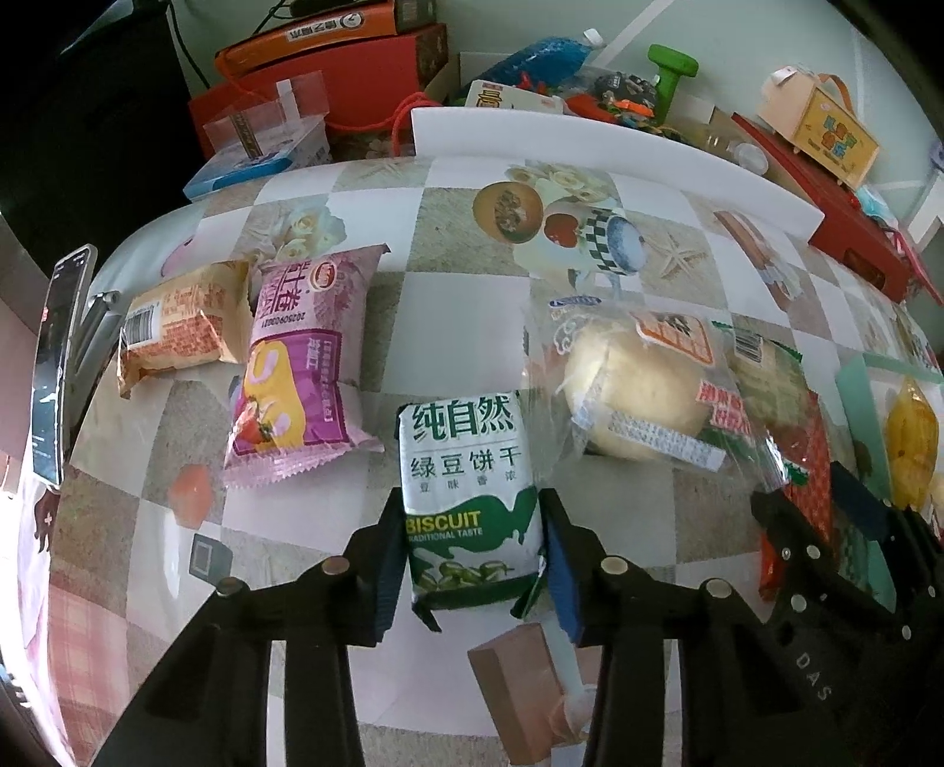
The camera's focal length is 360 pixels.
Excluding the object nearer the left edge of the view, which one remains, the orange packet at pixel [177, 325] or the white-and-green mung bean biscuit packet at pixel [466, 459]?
the white-and-green mung bean biscuit packet
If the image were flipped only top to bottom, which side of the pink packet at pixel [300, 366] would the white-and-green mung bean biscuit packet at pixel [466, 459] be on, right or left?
right
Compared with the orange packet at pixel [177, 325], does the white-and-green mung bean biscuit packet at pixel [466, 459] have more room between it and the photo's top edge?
yes
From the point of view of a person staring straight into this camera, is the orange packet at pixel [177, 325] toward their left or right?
right
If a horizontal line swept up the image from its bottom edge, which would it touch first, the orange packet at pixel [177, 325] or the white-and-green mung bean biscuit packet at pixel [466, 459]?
the white-and-green mung bean biscuit packet
